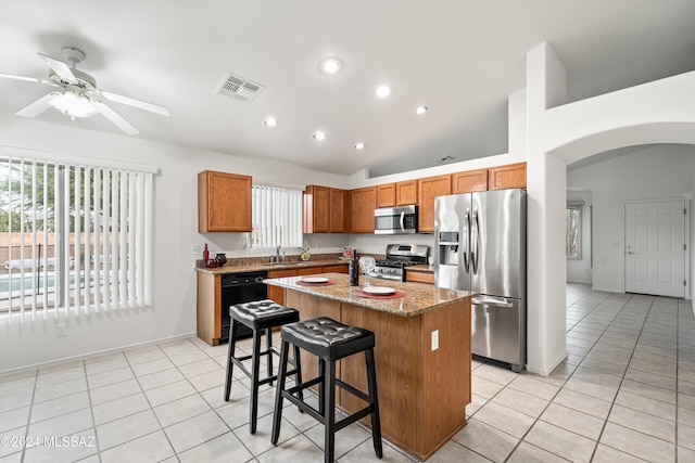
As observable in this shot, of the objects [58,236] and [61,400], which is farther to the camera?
[58,236]

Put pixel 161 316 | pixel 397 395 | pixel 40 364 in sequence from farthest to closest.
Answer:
pixel 161 316
pixel 40 364
pixel 397 395

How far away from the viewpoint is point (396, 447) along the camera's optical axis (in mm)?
2031

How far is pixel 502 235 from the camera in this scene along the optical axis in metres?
3.20

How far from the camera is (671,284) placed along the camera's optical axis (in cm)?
656

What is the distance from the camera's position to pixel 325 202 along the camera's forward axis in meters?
5.55

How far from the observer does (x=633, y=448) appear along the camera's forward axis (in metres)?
2.02

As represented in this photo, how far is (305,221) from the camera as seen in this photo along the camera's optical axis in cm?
550

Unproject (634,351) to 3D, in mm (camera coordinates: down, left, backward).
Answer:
(1369, -3262, -3654)

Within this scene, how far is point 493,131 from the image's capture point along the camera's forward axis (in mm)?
4660

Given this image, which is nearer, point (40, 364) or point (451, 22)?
point (451, 22)

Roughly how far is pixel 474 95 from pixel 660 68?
6.49 feet

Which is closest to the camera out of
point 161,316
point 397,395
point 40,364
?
point 397,395

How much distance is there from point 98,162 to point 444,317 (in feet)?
12.9

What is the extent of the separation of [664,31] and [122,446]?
543cm

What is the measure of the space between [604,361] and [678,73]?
335 centimetres

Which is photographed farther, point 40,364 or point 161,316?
point 161,316

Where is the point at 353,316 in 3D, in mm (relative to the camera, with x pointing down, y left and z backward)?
(625, -44, -2373)

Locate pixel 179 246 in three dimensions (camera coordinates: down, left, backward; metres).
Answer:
(0.20, 2.18, -4.19)

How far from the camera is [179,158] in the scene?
4188 mm

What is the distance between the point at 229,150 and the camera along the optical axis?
14.8ft

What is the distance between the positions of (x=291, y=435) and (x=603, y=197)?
27.5 feet

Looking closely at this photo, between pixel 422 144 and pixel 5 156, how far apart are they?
16.0 feet
